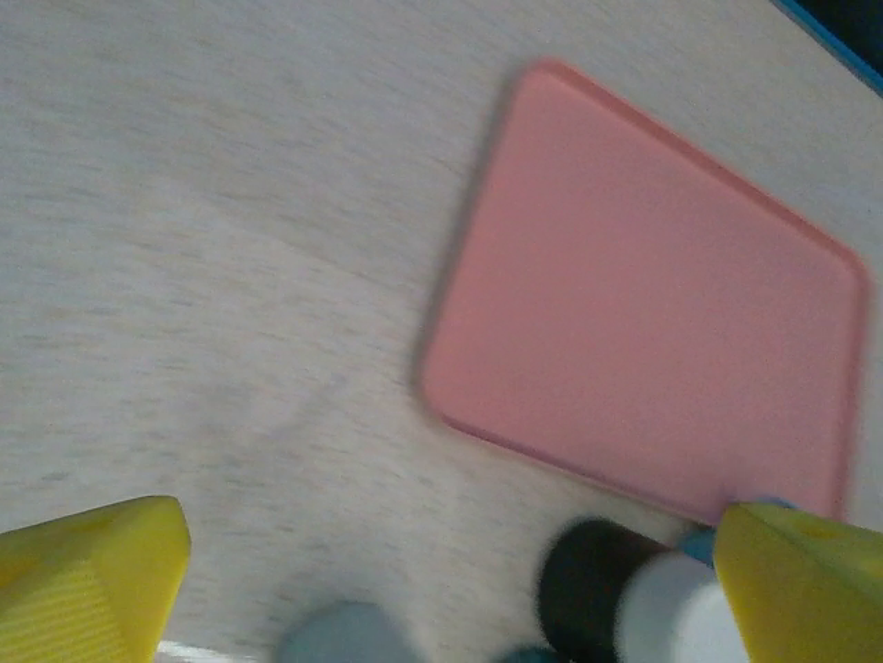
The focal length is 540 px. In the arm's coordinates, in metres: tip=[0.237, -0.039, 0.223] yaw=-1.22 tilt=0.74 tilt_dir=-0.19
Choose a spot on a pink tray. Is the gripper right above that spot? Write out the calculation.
Pink tray: pixel (651, 330)
Spot straight below the gripper: (282, 448)
Error right in the image ≈ 0.253 m
Error up in the image ≈ 0.077 m
Image right, in the arm's axes = (cos(yaw), sin(yaw)) = (cos(-1.22), sin(-1.22)) = (0.344, -0.939)
Image up, in the arm's axes = (-sin(yaw), cos(yaw)) = (0.939, 0.344)
Move = error right * image right + error up * image up = 0.253 * (0.344, -0.939) + 0.077 * (0.939, 0.344) = (0.159, -0.211) m
Target = tip + move = (0.237, -0.039) + (0.159, -0.211) = (0.396, -0.250) m
Distance to move = sqrt(0.159^2 + (-0.211)^2) = 0.264 m
Lined up (within 0.02 m)? 0.264 >= 0.02, so no
